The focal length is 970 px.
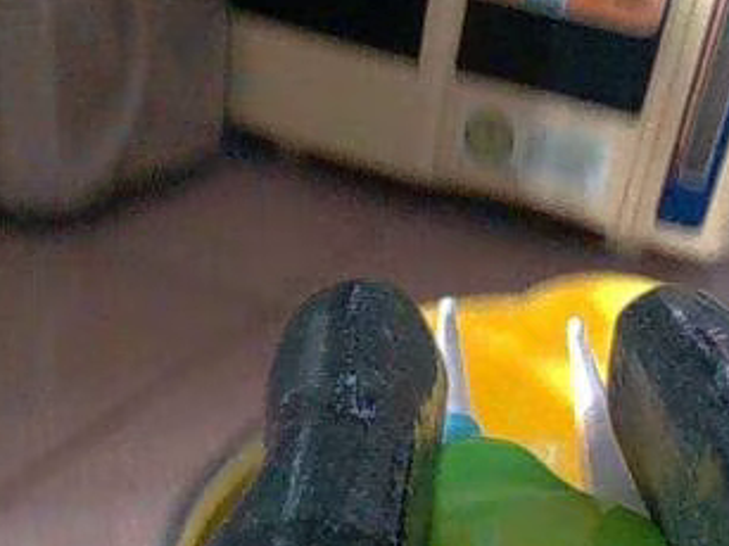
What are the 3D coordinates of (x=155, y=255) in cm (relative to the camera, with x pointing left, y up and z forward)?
(6.9, 0.6, 33.2)

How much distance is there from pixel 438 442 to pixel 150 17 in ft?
0.885

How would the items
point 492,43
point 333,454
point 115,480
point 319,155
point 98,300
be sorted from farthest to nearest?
point 319,155 > point 492,43 > point 98,300 > point 115,480 > point 333,454

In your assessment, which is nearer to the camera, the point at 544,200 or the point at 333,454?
the point at 333,454

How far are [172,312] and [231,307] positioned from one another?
1.8 cm

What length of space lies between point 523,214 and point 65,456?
0.686ft

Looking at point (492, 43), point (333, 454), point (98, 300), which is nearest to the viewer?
point (333, 454)

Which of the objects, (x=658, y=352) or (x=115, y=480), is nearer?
(x=658, y=352)

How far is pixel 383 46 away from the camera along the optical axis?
0.360 m

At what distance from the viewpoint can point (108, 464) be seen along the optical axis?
0.776 feet

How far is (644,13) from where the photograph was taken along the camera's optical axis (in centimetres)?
32.0

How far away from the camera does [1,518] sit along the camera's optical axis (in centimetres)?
21.7

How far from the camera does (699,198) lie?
0.338 metres

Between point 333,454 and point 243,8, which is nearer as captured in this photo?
point 333,454

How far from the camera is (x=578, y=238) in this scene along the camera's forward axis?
1.251ft

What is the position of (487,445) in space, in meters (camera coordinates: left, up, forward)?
(-0.012, -0.017, 0.094)

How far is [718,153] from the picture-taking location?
0.329 metres

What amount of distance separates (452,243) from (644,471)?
11.41 inches

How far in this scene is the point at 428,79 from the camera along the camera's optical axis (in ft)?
1.173

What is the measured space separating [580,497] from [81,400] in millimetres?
199

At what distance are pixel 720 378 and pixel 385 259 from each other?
279 millimetres

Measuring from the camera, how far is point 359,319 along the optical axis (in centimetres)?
9.2

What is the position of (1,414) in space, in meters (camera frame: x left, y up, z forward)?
(0.089, -0.035, 0.249)
